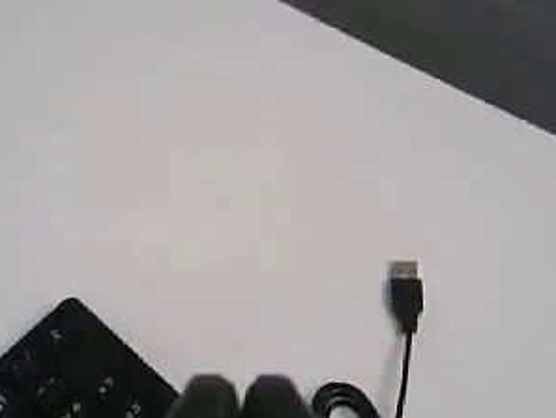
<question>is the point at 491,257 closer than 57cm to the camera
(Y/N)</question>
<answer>Y</answer>
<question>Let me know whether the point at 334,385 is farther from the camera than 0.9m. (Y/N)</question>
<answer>N</answer>
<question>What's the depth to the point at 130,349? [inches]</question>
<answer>The z-distance from the camera to the point at 130,349 is 16.5in.</answer>
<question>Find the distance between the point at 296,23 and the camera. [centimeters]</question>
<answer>The camera is separated from the point at 296,23 by 55.2cm.</answer>
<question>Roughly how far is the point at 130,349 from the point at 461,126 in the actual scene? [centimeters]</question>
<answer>The direct distance between the point at 130,349 and the point at 461,126 works out to 21.0cm.</answer>
